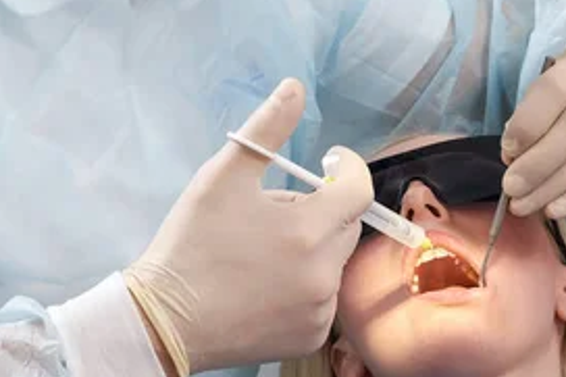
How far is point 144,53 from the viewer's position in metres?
1.33

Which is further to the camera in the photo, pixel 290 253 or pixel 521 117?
pixel 521 117

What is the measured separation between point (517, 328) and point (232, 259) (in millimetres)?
392

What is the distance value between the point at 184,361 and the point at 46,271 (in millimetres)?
178

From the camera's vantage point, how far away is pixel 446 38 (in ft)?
5.03

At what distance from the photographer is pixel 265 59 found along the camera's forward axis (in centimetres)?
142

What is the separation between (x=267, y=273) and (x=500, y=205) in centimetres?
34

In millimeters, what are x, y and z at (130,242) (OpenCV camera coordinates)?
(-130, 46, 1303)

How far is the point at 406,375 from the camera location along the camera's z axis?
144 centimetres

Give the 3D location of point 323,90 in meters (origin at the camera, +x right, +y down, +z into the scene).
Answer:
(0.04, -0.10, 1.57)

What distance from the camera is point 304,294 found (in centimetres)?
120

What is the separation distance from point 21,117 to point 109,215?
108mm

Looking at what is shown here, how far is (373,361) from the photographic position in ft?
4.81

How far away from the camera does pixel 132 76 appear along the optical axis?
4.33ft

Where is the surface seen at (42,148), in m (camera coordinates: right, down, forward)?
(-0.20, -0.03, 1.26)

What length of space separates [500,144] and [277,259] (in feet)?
1.26

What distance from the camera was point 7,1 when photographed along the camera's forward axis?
1.26m

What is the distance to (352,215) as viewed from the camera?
1230 millimetres

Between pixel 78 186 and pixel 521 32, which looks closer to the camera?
pixel 78 186

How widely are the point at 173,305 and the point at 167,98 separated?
258 millimetres

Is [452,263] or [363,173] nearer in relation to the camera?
[363,173]
